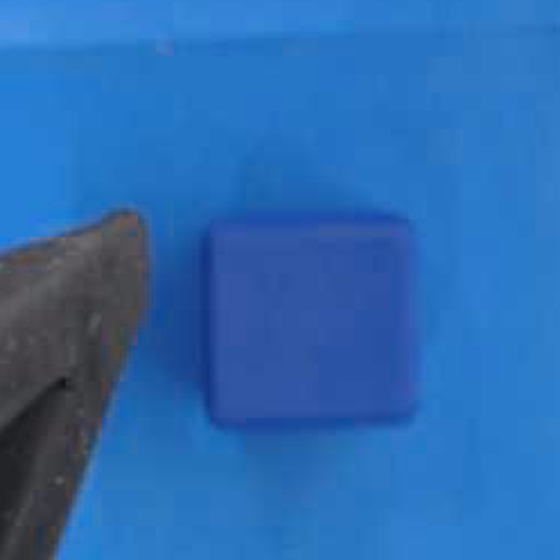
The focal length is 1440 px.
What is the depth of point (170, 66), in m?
0.307
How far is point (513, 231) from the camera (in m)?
0.310
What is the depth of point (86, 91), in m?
0.306
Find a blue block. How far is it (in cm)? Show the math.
Position in the image: (312, 319)
Edge pixels: (203, 322), (417, 318)
Size in the image = sqrt((417 - 203)^2 + (322 - 318)^2) = 214 px
True size ≈ 4.0 cm
Depth = focal length * true size / size in the image = 1440 * 4.0 / 214 = 26.9 cm
